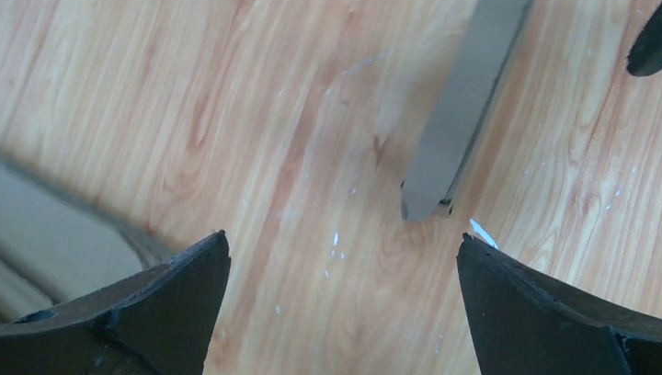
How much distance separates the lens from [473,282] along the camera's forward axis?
0.128 metres

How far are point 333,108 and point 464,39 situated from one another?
12.9cm

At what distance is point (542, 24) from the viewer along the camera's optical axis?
27.3 cm

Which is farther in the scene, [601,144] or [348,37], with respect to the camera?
[348,37]

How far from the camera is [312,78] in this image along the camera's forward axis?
322 millimetres

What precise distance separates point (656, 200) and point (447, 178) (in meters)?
0.153

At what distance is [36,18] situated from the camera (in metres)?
0.434

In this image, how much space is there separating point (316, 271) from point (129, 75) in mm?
260

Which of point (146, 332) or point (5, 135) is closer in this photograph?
point (146, 332)

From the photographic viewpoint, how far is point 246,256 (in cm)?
31.7

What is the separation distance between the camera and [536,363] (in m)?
0.086

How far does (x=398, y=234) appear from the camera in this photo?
0.927ft

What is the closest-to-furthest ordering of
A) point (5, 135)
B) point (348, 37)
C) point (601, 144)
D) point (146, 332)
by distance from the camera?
point (146, 332)
point (601, 144)
point (348, 37)
point (5, 135)

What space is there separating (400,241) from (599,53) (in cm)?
18.4

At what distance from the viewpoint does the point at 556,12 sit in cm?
27.1

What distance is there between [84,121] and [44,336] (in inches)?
15.58

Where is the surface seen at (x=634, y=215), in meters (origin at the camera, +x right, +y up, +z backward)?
(0.190, -0.018, -0.239)

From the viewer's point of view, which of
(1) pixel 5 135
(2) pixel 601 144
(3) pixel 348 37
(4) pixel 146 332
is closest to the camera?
(4) pixel 146 332

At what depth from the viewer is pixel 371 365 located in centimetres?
27.5

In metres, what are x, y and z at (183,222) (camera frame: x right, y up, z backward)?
(-0.124, -0.030, -0.340)

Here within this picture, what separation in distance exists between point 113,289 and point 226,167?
24.8 centimetres

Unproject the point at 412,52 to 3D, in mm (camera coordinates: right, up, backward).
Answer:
(62, 102, -299)

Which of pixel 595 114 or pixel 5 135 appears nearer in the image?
pixel 595 114
